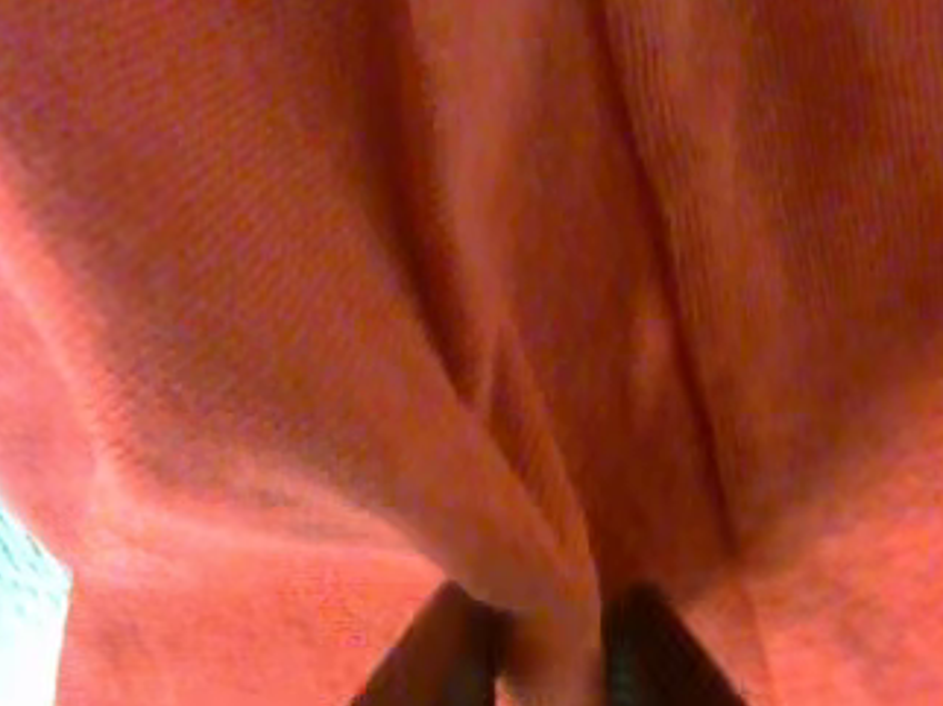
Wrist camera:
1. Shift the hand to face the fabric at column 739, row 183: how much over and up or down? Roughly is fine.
right by 0.02 m; up by 0.04 m
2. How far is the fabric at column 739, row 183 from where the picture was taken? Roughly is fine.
approx. 0.09 m
